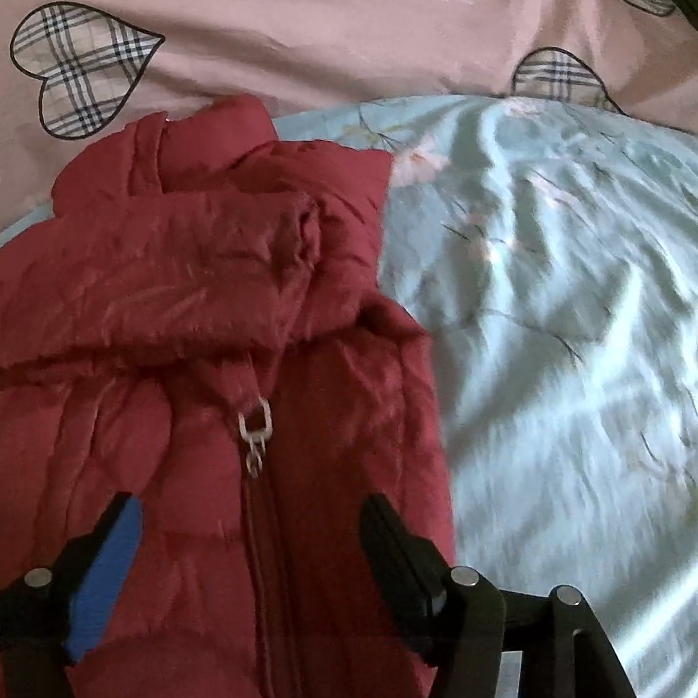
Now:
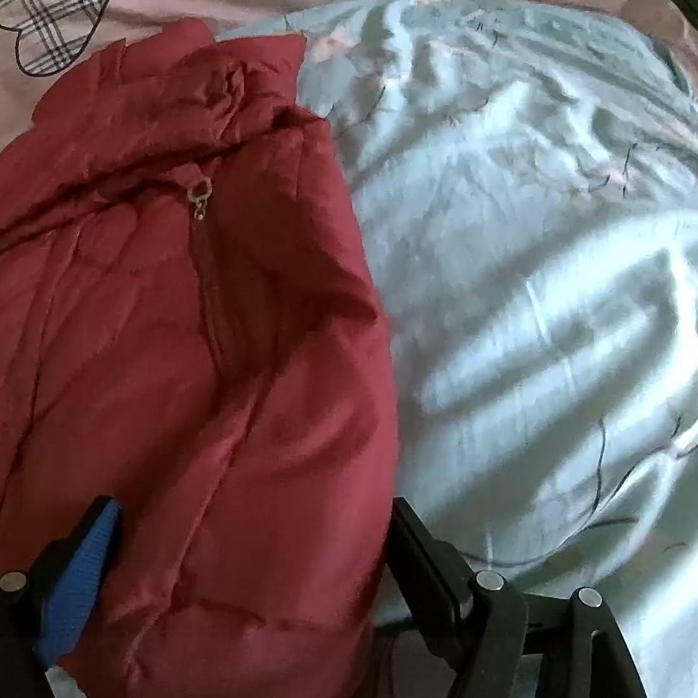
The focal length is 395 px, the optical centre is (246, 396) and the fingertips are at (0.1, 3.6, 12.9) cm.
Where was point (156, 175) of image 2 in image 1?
[198, 366]
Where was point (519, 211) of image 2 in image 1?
[617, 522]
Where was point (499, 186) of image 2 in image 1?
[605, 479]
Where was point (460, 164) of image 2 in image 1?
[572, 436]
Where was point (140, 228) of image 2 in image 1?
[177, 449]
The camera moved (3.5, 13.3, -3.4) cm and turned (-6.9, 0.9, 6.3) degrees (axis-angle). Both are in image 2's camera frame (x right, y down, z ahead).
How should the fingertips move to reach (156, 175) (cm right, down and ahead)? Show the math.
Same point in image 1: (198, 366)
Lens distortion: too large to triangulate
Depth ≈ 27.4 cm
Right of the camera ≈ -7.2 cm
Down from the camera ≈ -17.6 cm
From the fingertips = (right, down, depth) - fingertips = (-7.2, -17.6, 27.4) - (0.1, 3.6, 12.9) = (-7.3, -21.2, 14.5) cm
Between the fingers? no
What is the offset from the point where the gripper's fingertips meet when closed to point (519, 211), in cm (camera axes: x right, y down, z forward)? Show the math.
Same point in image 1: (617, 522)
Lens distortion: too large to triangulate
Depth ≈ 16.6 cm
Right of the camera ≈ 15.5 cm
Down from the camera ≈ -10.5 cm
From the fingertips = (right, down, depth) - fingertips = (15.5, -10.5, 16.6) - (0.1, 3.6, 12.9) = (15.4, -14.1, 3.7) cm
Between the fingers? no
